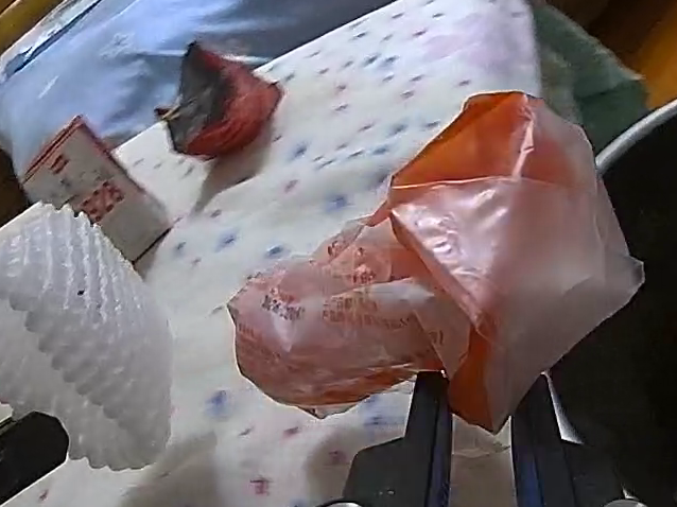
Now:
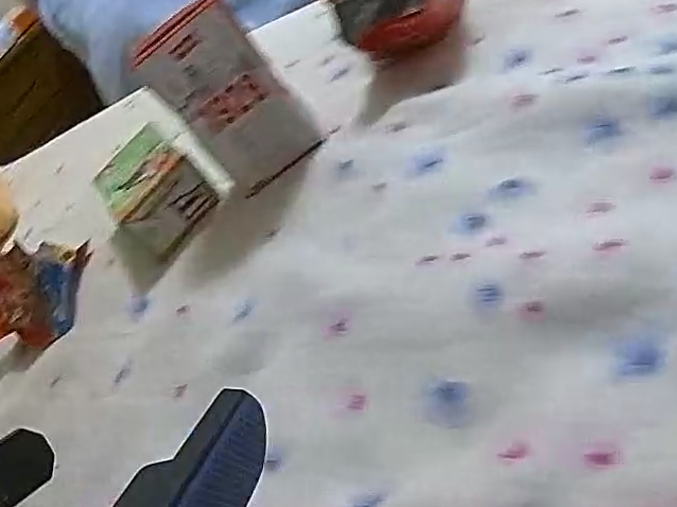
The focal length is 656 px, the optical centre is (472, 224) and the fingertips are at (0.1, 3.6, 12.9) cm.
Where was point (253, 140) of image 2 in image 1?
[118, 232]
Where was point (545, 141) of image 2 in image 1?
[302, 215]
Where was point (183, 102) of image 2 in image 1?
[67, 204]
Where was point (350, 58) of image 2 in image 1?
[191, 160]
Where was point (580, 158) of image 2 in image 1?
[320, 226]
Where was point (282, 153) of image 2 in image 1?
[141, 240]
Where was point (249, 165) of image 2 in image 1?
[117, 252]
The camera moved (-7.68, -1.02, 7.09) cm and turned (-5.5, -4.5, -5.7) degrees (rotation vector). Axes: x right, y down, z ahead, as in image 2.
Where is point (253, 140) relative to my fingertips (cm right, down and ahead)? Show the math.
Match in image 1: (118, 232)
Lens distortion: too large to triangulate
Estimated depth ≈ 27.7 cm
Right of the camera ≈ -9.7 cm
Down from the camera ≈ -3.7 cm
Offset = (right, down, depth) − fingertips = (-9.7, -3.7, 27.7) − (0.1, 3.6, 12.9) = (-9.8, -7.3, 14.8) cm
Between the fingers? no
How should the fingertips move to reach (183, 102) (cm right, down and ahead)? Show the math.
Match in image 1: (67, 204)
Lens distortion: too large to triangulate
Estimated depth ≈ 25.7 cm
Right of the camera ≈ -12.3 cm
Down from the camera ≈ -5.2 cm
Offset = (right, down, depth) − fingertips = (-12.3, -5.2, 25.7) − (0.1, 3.6, 12.9) = (-12.4, -8.8, 12.8) cm
Between the fingers? no
